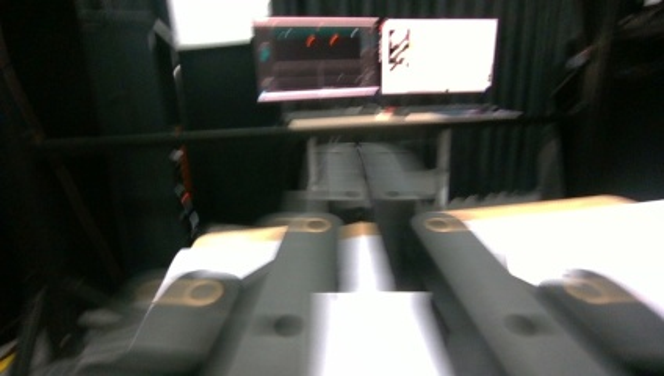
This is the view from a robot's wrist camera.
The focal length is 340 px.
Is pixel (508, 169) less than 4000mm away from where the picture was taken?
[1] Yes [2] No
[1] Yes
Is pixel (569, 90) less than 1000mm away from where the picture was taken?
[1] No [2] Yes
[1] No
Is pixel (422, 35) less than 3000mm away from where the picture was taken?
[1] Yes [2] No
[1] Yes
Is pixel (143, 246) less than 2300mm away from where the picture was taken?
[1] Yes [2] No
[1] Yes
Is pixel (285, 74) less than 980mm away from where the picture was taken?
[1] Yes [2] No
[2] No
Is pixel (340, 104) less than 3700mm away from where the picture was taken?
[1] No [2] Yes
[2] Yes
